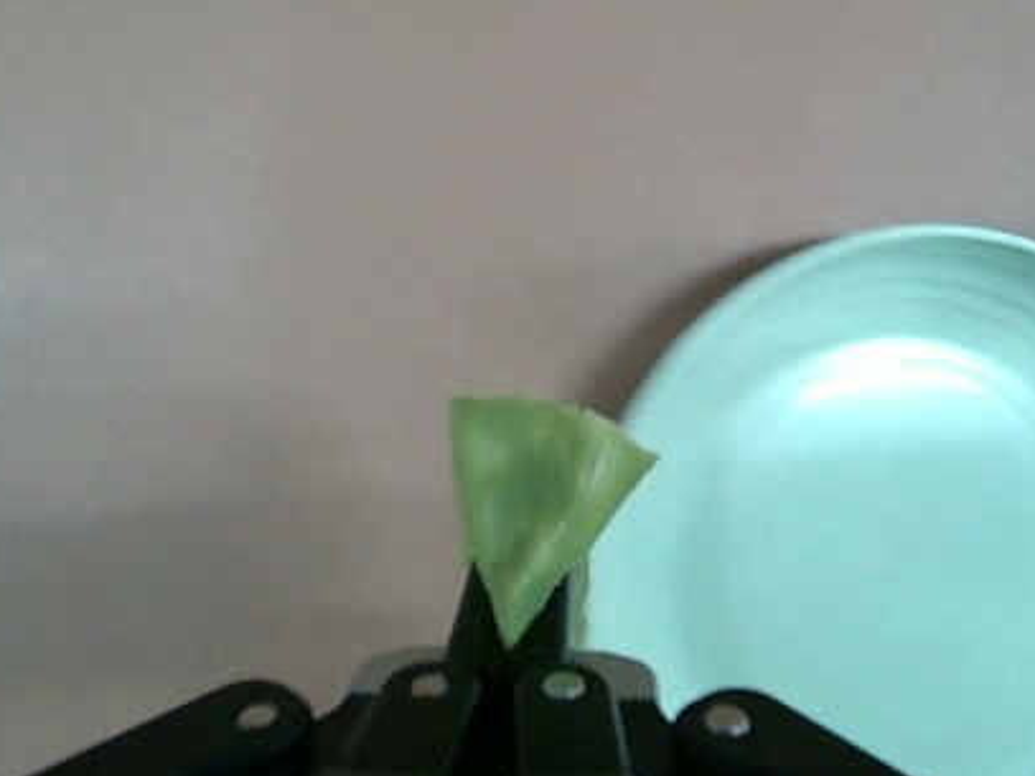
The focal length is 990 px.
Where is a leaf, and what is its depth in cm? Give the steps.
Position in the image: (550, 471)
Opposite edges: (453, 458), (586, 552)
Apparent size = sqrt((586 - 453)**2 + (552 - 458)**2) = 163 px
Physical size ~ 2.6 cm
Distance = focal length * physical size / apparent size = 990 * 2.6 / 163 = 15.8 cm
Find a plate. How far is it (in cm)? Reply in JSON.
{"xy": [949, 512], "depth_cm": 28.6}
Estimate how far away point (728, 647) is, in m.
0.269
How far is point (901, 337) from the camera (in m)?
0.282
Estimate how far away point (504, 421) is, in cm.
15.6
